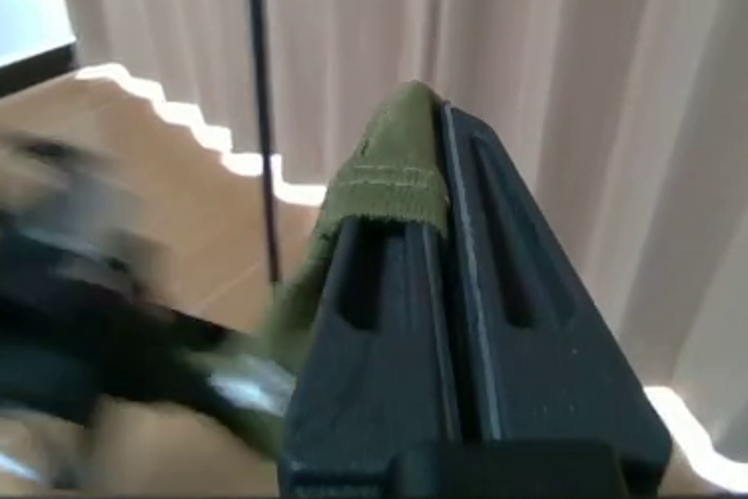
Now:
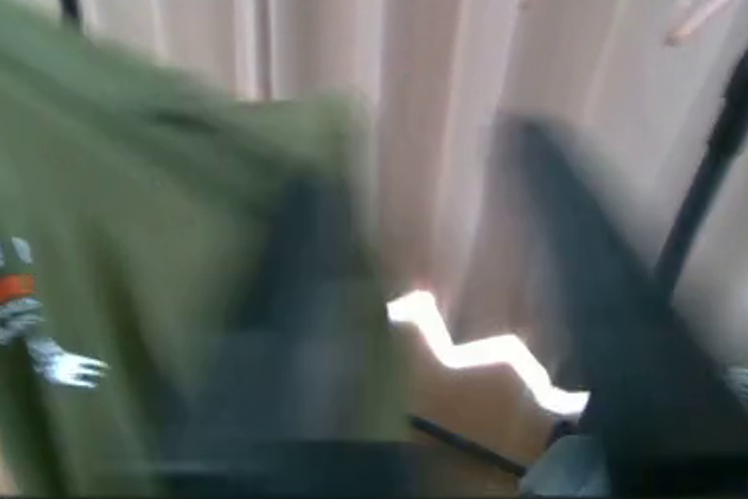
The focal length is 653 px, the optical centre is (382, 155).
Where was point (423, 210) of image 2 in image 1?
[573, 238]
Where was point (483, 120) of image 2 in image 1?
[652, 147]
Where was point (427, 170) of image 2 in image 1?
[583, 195]
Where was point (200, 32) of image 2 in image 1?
[366, 36]
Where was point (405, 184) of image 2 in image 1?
[557, 208]
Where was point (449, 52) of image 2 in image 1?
[623, 71]
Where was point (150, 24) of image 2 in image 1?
[320, 26]
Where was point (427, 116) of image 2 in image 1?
[590, 138]
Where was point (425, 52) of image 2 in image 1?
[596, 69]
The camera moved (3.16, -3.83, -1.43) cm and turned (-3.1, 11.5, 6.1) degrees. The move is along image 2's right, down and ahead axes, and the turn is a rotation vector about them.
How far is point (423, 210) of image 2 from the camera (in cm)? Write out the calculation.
Same point in image 1: (573, 238)
Lens distortion: small
With the camera's turn undone = (573, 238) rotated by (3.1, -11.5, -6.1) degrees = (442, 187)
Parallax in y = 187 - 210 = -23 px
Pixels from centre = 187 - 155 = 32 px
Depth = (focal length × move down - pixels from centre × move ahead) / parallax = (653 × (-3.83) - 32 × (-1.43)) / (-23) = (-2500.99 - (-45.76)) / (-23) = -2455.23 / (-23) = 106.7 cm
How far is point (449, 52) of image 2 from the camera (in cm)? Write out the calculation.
Same point in image 1: (623, 71)
Lens distortion: small
With the camera's turn undone = (623, 71) rotated by (3.1, -11.5, -6.1) degrees = (473, 22)
Parallax in y = 22 - 52 = -30 px
Pixels from centre = 22 - 155 = -133 px
Depth = (focal length × move down - pixels from centre × move ahead) / parallax = (653 × (-3.83) - (-133) × (-1.43)) / (-30) = (-2500.99 - 190.19) / (-30) = -2691.18 / (-30) = 89.7 cm
